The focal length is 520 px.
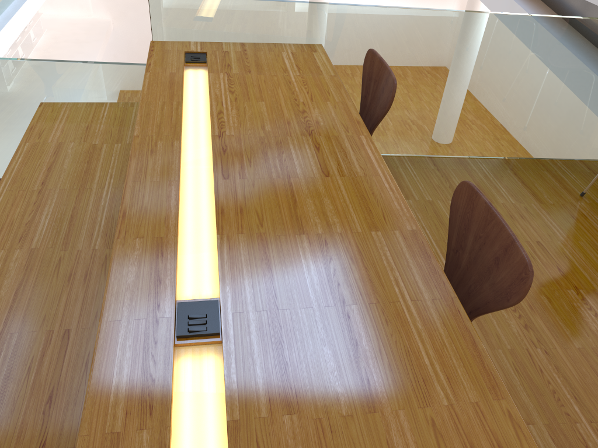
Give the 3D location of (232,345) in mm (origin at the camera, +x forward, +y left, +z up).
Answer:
(1000, 128, -234)

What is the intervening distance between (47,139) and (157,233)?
3.90 feet

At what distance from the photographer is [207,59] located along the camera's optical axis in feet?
6.95

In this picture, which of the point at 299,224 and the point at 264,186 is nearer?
the point at 299,224

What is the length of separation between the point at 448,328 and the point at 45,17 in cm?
1335

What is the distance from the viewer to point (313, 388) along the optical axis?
3.08 feet

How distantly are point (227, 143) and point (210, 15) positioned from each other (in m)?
0.98

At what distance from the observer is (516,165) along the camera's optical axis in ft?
9.32

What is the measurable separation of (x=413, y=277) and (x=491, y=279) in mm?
211

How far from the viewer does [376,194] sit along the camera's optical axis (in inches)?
56.8

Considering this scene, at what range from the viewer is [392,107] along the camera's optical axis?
264 cm

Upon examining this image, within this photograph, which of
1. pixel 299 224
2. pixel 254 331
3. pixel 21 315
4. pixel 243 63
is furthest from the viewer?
pixel 243 63

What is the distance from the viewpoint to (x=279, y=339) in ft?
3.34

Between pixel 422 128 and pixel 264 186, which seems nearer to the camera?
pixel 264 186

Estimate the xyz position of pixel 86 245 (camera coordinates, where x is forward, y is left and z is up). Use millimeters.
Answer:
(1650, 676, -68)

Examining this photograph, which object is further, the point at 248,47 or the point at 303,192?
the point at 248,47

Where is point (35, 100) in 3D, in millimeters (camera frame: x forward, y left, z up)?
(2466, 1253, 591)

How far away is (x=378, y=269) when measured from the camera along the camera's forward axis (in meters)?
1.20

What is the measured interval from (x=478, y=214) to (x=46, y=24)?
41.4ft

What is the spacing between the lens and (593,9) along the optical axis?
13.4 feet

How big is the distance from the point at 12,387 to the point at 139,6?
40.9 feet

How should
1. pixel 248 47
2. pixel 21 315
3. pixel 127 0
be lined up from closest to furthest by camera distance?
pixel 21 315 → pixel 248 47 → pixel 127 0

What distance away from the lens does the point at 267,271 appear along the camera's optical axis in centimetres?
117
